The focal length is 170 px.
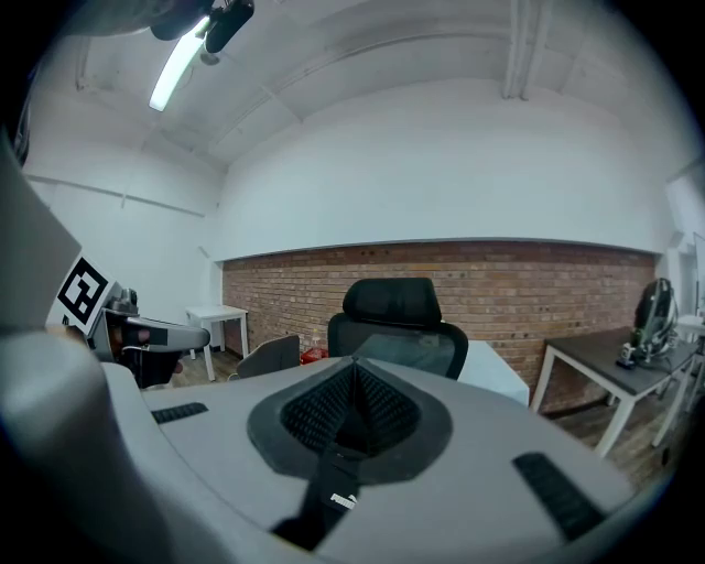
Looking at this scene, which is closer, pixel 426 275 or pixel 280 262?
pixel 426 275

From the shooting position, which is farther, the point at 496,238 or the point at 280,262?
the point at 280,262

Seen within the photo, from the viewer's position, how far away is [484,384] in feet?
1.546

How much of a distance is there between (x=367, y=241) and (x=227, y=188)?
97.22 inches

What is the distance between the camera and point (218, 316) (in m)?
1.455

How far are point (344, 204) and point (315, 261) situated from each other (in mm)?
546

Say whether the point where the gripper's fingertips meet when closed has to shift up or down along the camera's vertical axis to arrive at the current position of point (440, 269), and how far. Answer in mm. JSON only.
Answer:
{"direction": "up", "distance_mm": 122}

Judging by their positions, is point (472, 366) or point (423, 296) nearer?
point (423, 296)

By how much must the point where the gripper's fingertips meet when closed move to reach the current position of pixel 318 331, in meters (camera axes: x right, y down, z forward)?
(-0.302, 0.400, 1.297)

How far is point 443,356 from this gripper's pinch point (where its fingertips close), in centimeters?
47.5

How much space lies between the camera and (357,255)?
4.200 ft

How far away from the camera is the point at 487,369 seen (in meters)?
0.570

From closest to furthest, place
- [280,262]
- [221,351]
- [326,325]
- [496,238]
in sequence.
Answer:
1. [496,238]
2. [326,325]
3. [280,262]
4. [221,351]

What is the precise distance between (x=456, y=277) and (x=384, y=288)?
70.6cm

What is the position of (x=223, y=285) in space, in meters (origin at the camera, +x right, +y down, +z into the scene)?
(-1.958, 0.094, 2.103)

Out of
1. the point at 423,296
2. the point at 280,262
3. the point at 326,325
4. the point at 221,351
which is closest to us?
the point at 423,296

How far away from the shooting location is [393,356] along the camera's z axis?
1.725 feet

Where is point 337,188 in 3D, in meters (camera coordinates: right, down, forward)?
(-0.131, -0.720, 1.217)

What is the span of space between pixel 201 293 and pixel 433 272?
9.452ft

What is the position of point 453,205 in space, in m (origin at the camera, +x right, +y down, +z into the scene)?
(0.622, -0.466, 0.901)

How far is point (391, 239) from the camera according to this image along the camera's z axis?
1059 mm

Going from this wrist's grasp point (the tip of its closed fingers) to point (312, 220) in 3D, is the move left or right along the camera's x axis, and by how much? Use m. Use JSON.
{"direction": "left", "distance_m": 0.338}

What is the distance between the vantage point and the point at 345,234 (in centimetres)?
118.8

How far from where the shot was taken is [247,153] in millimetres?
1842

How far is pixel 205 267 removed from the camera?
194.7 centimetres

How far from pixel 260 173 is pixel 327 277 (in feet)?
5.138

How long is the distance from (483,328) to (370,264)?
2.987 feet
